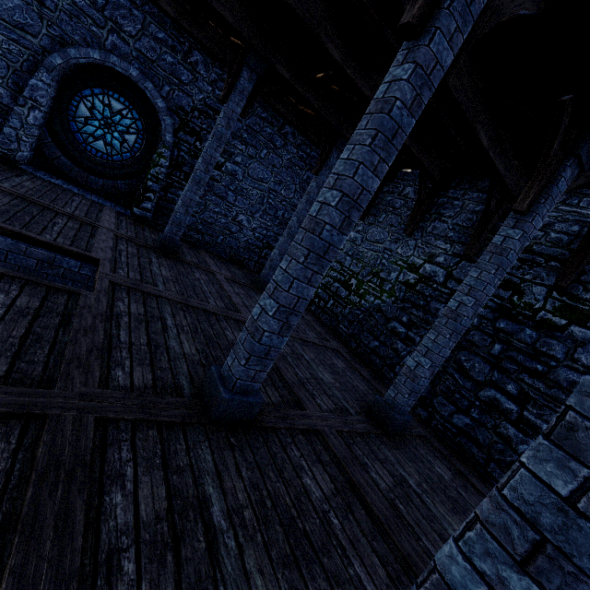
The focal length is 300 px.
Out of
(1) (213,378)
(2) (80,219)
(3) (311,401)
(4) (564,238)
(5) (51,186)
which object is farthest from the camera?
(5) (51,186)

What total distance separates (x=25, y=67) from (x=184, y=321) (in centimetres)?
821

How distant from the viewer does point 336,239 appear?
2920 mm

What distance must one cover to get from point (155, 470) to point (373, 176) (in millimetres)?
3152

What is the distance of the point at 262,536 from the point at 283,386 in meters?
2.40

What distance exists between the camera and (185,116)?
9.32 metres

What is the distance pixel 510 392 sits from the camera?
18.7 feet

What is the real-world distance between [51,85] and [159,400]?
953cm

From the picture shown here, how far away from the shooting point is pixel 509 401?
5.64 metres

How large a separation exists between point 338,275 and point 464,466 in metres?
6.89

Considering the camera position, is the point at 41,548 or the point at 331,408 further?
the point at 331,408

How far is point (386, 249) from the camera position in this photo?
966 cm

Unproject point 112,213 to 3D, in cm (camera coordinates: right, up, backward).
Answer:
(-544, 244, -881)

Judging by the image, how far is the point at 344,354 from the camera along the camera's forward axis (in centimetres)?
809

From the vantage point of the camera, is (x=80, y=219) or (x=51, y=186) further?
(x=51, y=186)

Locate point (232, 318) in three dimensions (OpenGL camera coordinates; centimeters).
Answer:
(-131, -49, -619)

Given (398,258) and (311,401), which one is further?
(398,258)

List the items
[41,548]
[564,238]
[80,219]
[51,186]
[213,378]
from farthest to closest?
1. [51,186]
2. [80,219]
3. [564,238]
4. [213,378]
5. [41,548]

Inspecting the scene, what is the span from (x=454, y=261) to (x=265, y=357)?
22.0 ft

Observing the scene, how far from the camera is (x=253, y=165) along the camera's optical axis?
35.7 ft

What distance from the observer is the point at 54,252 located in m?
5.02

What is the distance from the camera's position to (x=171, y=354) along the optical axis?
3.87 m

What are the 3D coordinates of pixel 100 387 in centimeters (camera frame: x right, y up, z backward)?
(-183, -87, -279)
